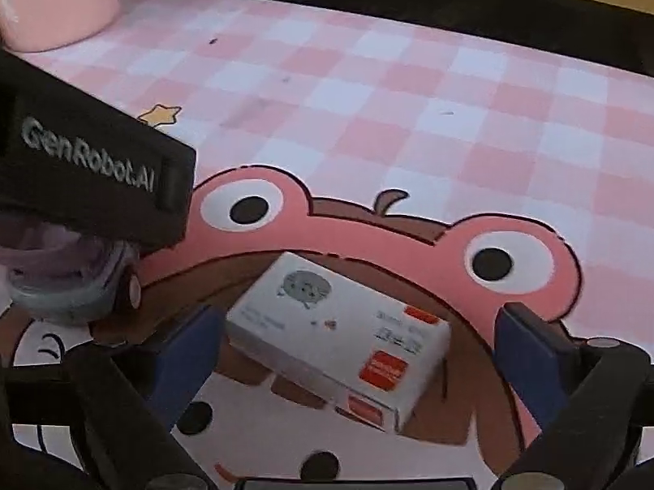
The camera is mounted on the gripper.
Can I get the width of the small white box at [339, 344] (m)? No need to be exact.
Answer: 0.03
